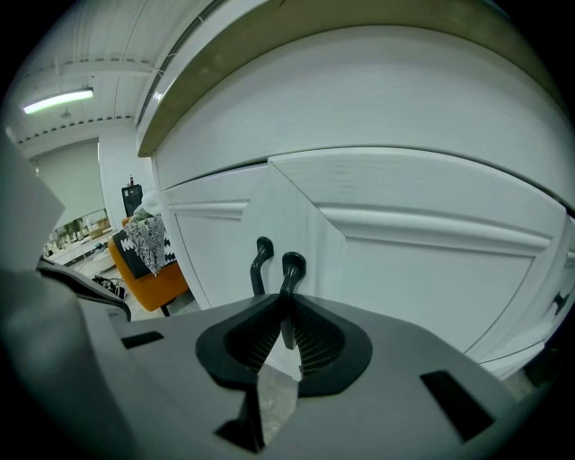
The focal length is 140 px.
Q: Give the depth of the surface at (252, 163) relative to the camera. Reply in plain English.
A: Maybe 0.103 metres.
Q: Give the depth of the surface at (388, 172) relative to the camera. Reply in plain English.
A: Maybe 0.061 metres.
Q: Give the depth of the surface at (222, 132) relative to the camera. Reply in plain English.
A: Maybe 0.101 metres.
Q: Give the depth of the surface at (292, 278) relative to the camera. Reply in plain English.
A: Maybe 0.107 metres.
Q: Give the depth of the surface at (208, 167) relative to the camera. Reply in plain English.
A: Maybe 0.124 metres.
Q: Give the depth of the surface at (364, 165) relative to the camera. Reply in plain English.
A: Maybe 0.066 metres.
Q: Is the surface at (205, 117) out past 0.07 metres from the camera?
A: yes
